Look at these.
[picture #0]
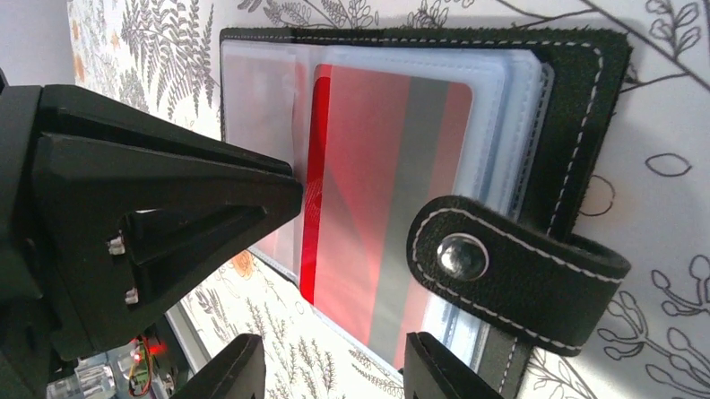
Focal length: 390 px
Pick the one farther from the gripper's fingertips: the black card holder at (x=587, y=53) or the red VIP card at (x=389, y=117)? the black card holder
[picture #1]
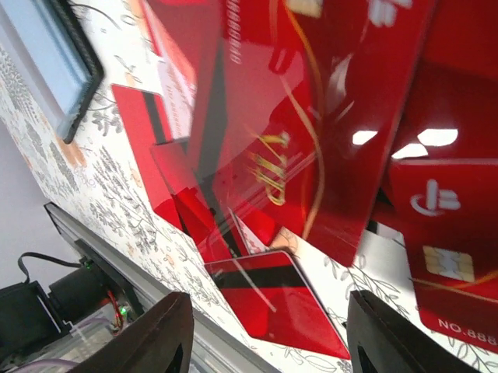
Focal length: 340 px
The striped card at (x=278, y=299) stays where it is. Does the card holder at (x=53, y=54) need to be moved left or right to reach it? right
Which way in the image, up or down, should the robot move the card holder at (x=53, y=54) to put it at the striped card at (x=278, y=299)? down
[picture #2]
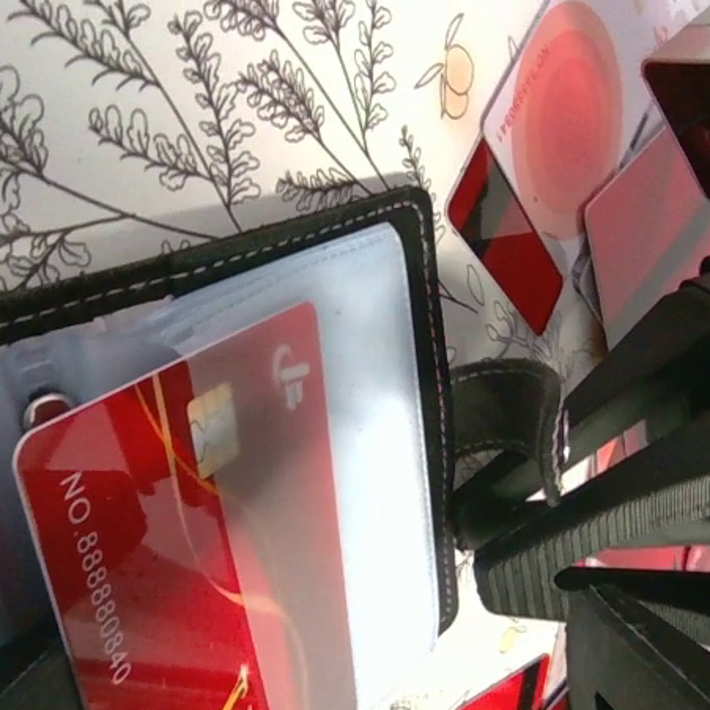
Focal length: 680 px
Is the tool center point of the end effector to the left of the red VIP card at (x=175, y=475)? no
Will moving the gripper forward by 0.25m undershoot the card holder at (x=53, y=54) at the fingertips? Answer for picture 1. no
